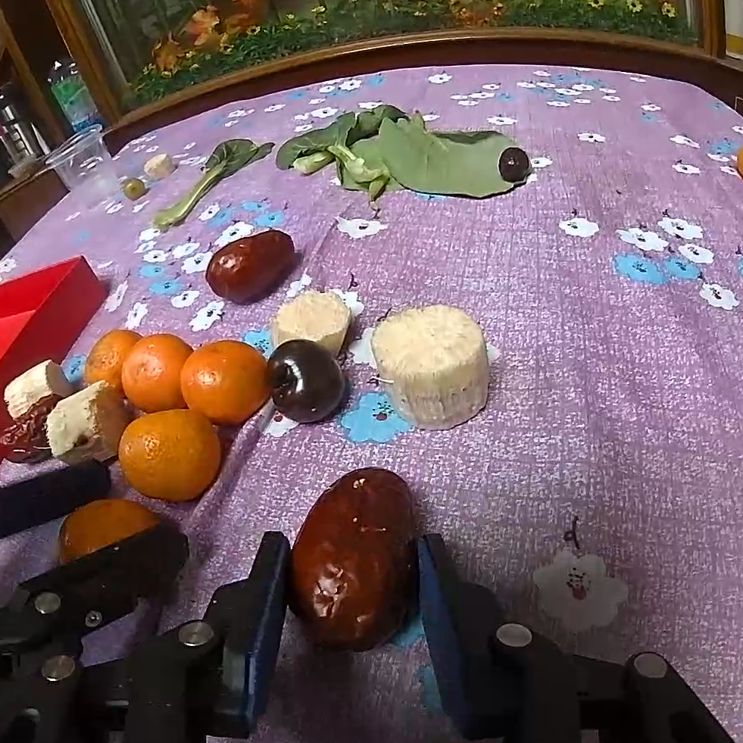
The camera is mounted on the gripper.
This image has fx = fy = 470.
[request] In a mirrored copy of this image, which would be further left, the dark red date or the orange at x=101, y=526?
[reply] the dark red date
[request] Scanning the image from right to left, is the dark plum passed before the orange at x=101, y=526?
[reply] yes
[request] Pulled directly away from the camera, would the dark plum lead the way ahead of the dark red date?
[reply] yes
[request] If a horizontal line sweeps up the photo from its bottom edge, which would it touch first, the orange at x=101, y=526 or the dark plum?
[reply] the orange
